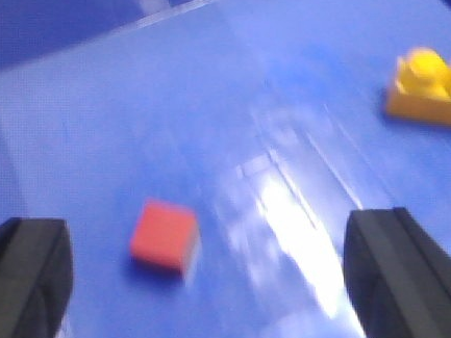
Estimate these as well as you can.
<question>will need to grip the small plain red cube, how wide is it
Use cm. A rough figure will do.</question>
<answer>4</answer>
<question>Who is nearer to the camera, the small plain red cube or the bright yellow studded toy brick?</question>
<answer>small plain red cube</answer>
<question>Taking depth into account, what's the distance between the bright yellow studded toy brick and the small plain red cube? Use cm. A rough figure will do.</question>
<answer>22</answer>
